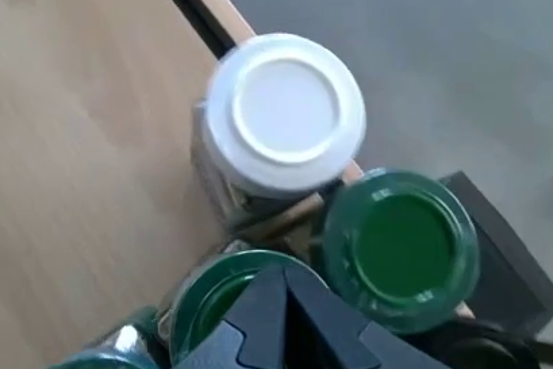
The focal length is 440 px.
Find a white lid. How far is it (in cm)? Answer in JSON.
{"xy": [283, 106], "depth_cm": 11.8}
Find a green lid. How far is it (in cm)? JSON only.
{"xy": [221, 280], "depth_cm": 11.1}
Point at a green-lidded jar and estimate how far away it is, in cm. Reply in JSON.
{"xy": [394, 254], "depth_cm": 11.6}
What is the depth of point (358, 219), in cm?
11.6
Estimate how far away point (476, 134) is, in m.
1.185
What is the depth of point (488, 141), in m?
1.187
